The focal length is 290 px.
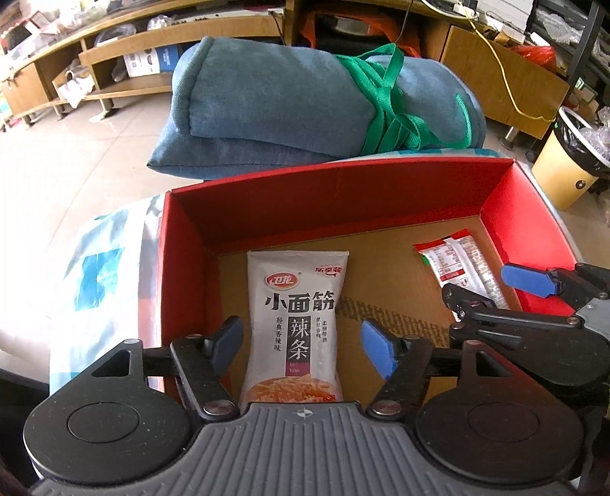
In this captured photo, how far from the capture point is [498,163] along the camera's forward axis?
186mm

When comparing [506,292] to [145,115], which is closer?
[506,292]

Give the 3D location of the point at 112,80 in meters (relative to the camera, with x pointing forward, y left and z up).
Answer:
(0.687, 0.678, 0.624)

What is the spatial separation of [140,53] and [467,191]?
3.180 feet

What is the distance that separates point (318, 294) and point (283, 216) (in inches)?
2.35

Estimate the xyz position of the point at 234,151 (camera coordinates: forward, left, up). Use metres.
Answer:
(0.229, 0.060, 0.091)

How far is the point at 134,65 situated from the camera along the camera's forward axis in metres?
0.656

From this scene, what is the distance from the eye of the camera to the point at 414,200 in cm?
20.8

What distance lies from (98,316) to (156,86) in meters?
0.783

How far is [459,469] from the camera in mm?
36

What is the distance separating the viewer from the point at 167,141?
0.209m

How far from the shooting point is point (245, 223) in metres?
0.193

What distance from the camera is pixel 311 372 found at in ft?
0.499

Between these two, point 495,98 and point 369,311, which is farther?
point 495,98

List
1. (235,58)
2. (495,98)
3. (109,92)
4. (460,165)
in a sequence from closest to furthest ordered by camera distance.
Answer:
(460,165), (235,58), (495,98), (109,92)

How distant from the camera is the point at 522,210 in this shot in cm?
18.7

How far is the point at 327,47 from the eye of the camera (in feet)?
1.949

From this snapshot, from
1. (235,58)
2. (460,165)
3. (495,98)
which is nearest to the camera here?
(460,165)

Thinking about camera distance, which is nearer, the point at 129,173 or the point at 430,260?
the point at 430,260

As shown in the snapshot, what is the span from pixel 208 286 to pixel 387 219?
146 mm

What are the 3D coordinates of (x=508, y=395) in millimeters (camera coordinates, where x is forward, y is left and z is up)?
(55, -54, -36)

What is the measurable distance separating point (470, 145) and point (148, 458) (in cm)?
36.4

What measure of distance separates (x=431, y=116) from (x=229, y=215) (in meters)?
0.235
